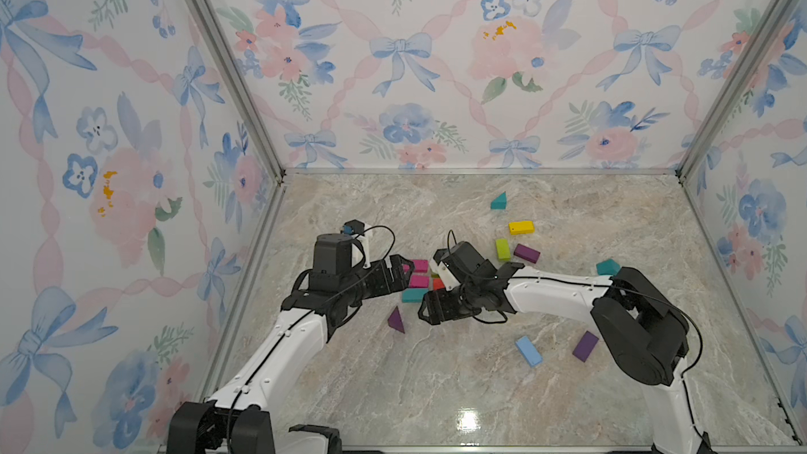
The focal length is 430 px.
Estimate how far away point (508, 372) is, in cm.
87.5
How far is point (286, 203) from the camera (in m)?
1.17
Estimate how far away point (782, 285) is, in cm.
90.4
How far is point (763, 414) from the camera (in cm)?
82.7
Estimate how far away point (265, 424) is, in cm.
41.8
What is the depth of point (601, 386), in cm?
85.9
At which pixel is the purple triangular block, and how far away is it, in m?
(395, 320), 0.926 m
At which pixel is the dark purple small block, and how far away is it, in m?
(531, 255), 1.057 m
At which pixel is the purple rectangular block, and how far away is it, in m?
(584, 348), 0.904 m
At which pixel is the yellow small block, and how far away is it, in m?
(516, 228), 1.101 m
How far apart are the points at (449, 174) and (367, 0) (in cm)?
50.3
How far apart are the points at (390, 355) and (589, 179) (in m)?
0.73
